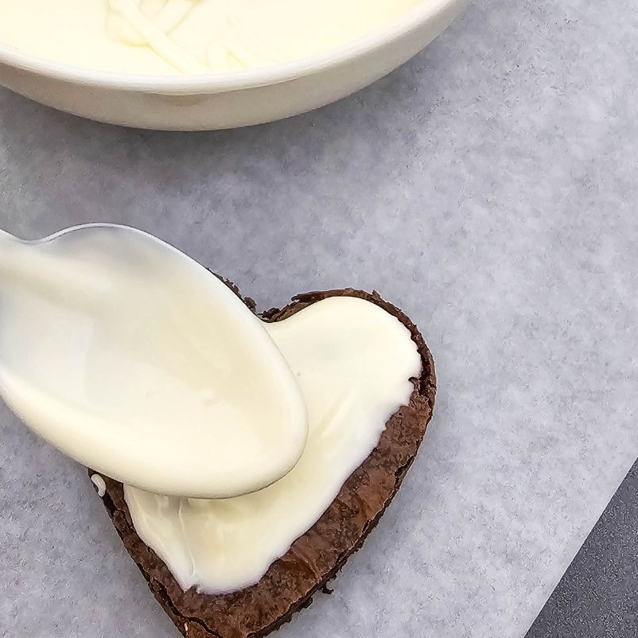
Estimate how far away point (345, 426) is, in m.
0.194
